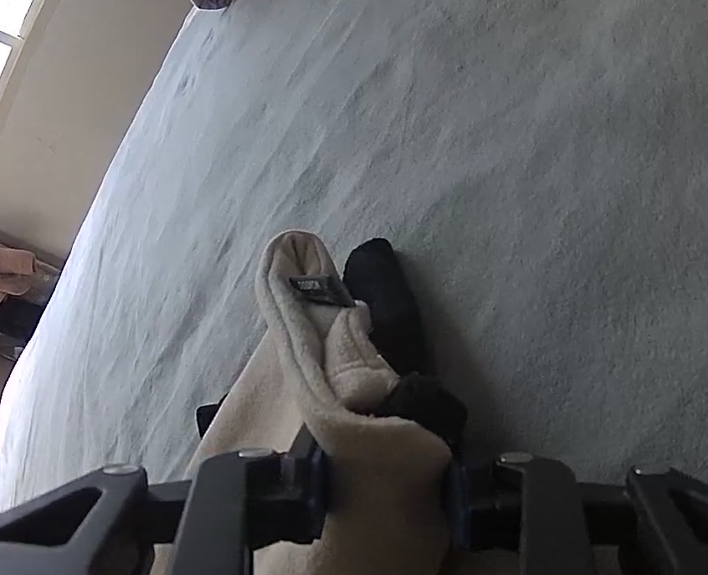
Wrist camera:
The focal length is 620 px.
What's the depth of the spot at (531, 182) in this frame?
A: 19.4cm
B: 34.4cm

A

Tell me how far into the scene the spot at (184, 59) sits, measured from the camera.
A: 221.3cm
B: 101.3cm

B

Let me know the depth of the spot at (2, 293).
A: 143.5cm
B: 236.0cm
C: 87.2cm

B

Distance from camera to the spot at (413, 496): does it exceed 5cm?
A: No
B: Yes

B

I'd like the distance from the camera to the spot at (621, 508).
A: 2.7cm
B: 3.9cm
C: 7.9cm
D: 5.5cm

C

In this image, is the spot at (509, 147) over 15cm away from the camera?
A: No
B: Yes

B

